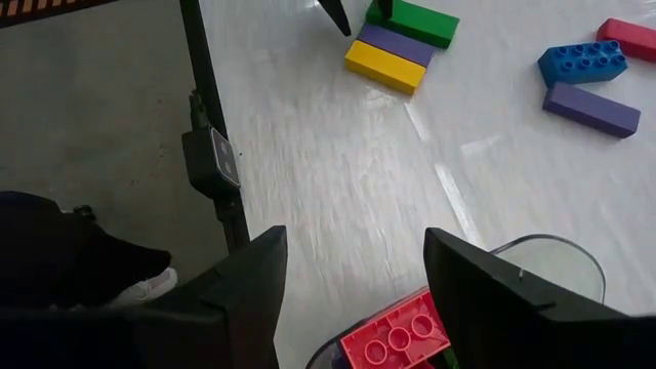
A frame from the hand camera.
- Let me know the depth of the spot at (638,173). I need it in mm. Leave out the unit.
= 293
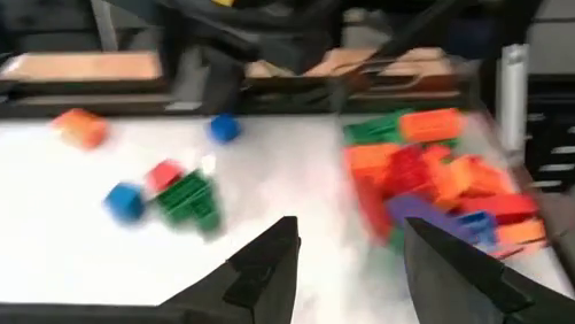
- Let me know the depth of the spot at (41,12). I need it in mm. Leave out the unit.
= 2303
